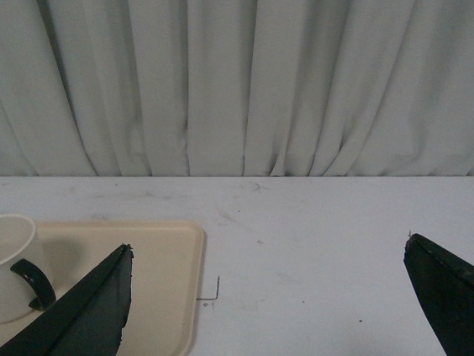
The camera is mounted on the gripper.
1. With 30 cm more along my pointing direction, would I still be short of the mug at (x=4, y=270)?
No.
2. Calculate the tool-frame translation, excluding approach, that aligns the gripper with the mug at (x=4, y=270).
234 mm left; 183 mm down.
